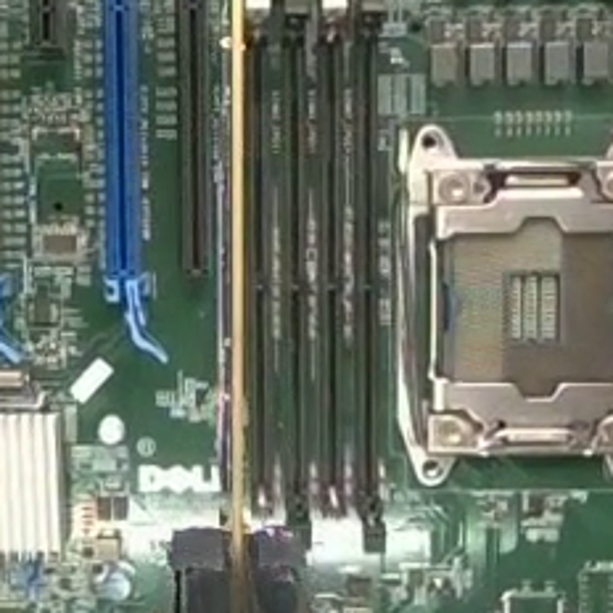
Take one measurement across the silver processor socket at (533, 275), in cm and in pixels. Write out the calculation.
Physical size ~ 8.2 cm
Edge pixels: (532, 163), (535, 454)
Size in the image = sqrt((535 - 532)**2 + (454 - 163)**2) = 291 px
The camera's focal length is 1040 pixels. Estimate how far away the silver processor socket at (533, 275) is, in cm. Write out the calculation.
Depth = focal length * physical size / size in the image = 1040 * 8.2 / 291 = 29.3 cm
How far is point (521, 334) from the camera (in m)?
0.29
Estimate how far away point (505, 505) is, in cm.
30.0
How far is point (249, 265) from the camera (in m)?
0.30
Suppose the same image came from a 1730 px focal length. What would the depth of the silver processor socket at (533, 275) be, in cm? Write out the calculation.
Depth = focal length * physical size / size in the image = 1730 * 8.2 / 291 = 48.7 cm
